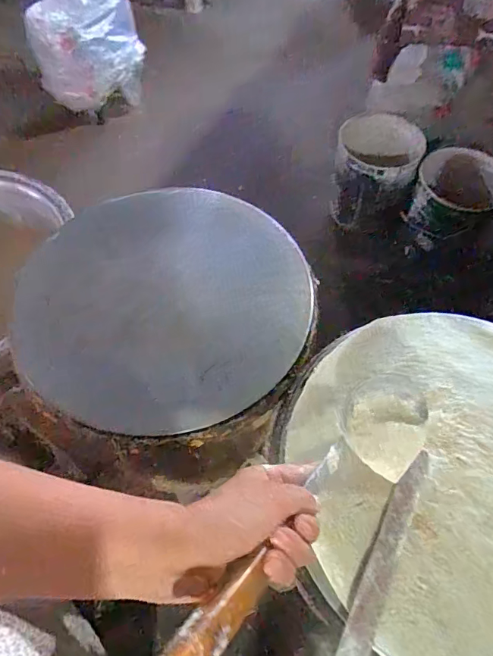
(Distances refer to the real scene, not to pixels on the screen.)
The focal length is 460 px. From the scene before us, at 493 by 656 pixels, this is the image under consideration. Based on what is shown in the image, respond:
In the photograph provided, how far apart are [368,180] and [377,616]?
1553 millimetres

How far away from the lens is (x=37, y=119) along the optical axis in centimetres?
248.0

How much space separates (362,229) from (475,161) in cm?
44.2

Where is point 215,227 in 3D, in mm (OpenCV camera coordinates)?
(-45, -147, 679)

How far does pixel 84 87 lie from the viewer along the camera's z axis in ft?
7.013

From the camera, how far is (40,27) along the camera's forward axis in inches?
76.22

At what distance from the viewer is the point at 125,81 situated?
7.020 feet

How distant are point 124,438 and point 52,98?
2.292 meters

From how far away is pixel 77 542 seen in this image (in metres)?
0.298

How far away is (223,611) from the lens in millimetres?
283

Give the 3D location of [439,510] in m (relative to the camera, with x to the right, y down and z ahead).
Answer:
(0.194, 0.183, 0.466)

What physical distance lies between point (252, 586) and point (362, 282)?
5.370ft

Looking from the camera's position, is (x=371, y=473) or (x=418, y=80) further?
(x=418, y=80)

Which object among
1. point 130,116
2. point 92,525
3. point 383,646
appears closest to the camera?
point 92,525

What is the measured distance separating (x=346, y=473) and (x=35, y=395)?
0.374 meters

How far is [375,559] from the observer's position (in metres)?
0.447

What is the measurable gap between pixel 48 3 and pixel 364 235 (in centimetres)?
159.8

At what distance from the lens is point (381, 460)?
485 millimetres

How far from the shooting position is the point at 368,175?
1.699m

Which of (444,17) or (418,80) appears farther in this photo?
(418,80)

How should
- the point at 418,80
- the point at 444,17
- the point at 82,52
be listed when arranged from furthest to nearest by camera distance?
1. the point at 82,52
2. the point at 418,80
3. the point at 444,17

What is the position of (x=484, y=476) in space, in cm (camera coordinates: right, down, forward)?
(24.6, 15.3, 48.0)
